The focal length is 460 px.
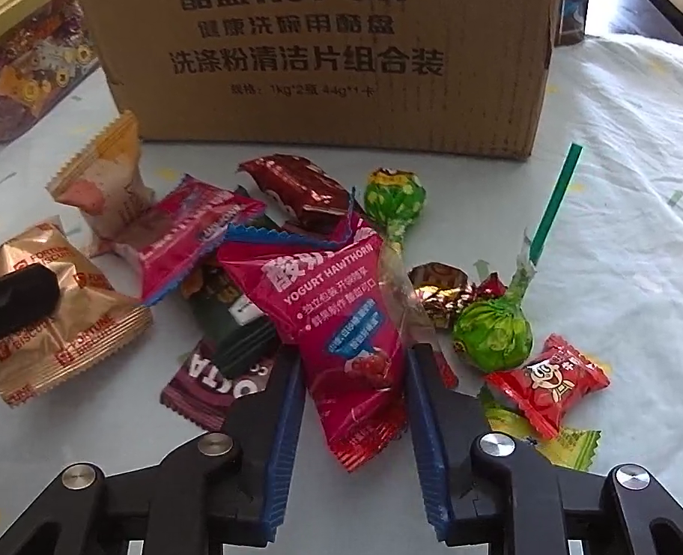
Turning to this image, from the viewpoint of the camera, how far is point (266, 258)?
11.1 cm

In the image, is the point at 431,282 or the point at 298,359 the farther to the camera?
the point at 431,282

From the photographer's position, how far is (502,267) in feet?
0.569

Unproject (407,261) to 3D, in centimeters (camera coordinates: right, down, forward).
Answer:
(2.6, -0.6, 18.0)

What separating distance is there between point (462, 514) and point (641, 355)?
11.7 cm

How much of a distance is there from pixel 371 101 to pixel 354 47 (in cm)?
2.9

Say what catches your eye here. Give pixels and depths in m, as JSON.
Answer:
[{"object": "flat green wrapper", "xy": [562, 440], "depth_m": 0.120}, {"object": "red candy", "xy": [550, 380], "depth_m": 0.125}, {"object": "cardboard box", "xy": [318, 17], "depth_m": 0.168}]

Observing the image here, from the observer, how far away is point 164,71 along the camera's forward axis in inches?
8.07

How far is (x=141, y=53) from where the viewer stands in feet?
0.649

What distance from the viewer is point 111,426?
14.6 centimetres

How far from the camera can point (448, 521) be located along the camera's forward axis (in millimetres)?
66

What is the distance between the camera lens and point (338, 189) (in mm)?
186

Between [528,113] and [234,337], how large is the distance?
0.508 feet

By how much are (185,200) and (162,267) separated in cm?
4.4

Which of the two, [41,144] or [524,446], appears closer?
[524,446]

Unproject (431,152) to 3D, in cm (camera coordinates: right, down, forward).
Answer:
(4.5, -6.1, 21.9)

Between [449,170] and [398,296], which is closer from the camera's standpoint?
[398,296]

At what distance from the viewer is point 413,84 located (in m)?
0.187
